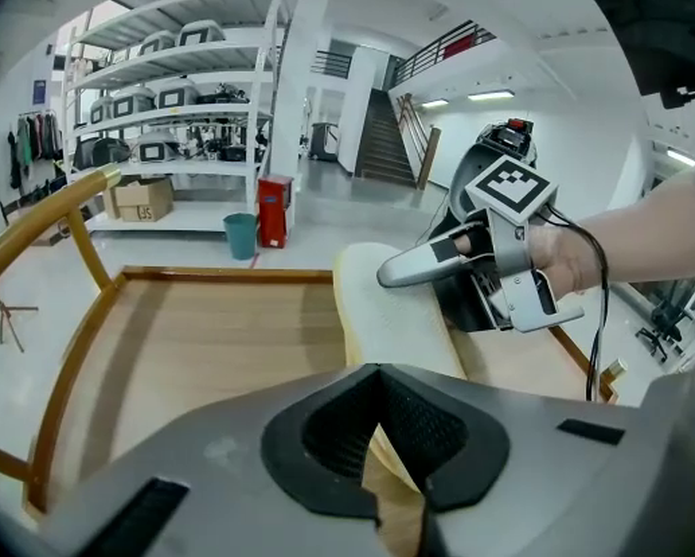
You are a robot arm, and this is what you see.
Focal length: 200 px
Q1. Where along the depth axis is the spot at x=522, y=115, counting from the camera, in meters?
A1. 2.156 meters

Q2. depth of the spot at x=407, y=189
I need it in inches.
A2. 129.7 inches

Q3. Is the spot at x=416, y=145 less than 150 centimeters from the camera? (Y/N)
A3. N

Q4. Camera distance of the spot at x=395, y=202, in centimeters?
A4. 233.9 centimeters

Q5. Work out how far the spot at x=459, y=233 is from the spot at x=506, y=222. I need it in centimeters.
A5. 4.5 centimeters

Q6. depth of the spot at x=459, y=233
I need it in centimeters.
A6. 17.1 centimeters

